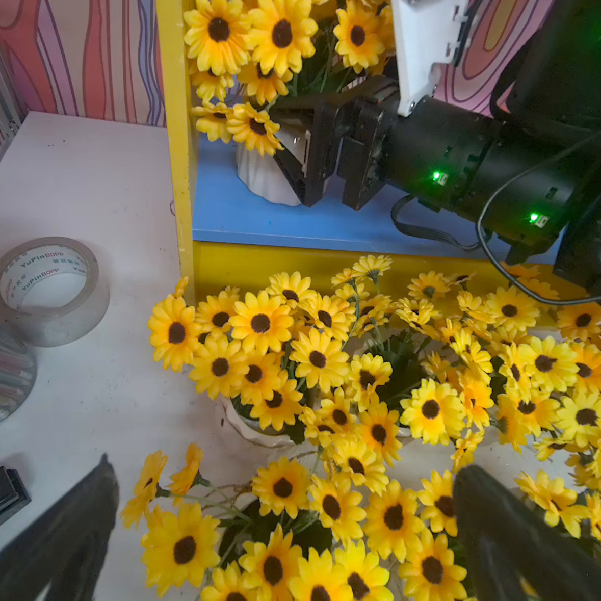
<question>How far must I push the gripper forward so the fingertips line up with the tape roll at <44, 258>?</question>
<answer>About 0.278 m.</answer>
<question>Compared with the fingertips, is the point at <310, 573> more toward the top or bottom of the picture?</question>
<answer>Bottom.</answer>
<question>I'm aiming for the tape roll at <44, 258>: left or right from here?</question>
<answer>Left.</answer>
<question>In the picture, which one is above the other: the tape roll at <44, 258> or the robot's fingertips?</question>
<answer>The tape roll at <44, 258>.</answer>
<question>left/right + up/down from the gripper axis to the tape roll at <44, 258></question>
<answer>0.255 m left, 0.048 m down.</answer>
